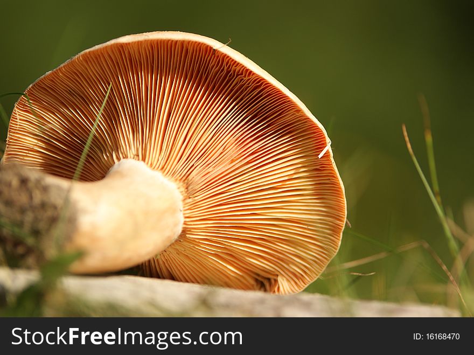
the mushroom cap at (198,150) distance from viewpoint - 8.0 in
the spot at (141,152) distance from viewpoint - 8.0 in
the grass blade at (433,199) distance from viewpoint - 7.9 in
